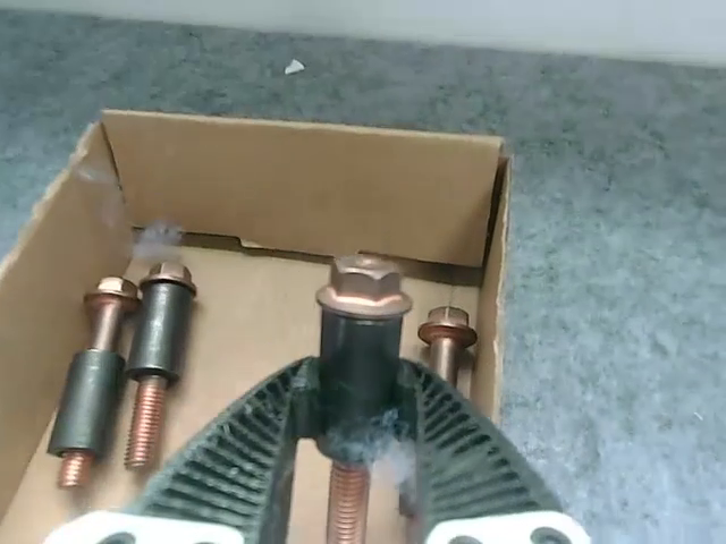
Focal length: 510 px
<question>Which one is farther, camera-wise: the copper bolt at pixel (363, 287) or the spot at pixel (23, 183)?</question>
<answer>the spot at pixel (23, 183)</answer>
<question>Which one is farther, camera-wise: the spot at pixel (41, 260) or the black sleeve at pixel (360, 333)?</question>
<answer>the spot at pixel (41, 260)</answer>
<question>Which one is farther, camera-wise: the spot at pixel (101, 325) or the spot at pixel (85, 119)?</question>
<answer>the spot at pixel (85, 119)</answer>
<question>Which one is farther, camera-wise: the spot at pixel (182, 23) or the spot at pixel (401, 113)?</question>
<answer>the spot at pixel (182, 23)</answer>
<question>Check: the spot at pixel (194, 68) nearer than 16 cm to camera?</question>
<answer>no</answer>
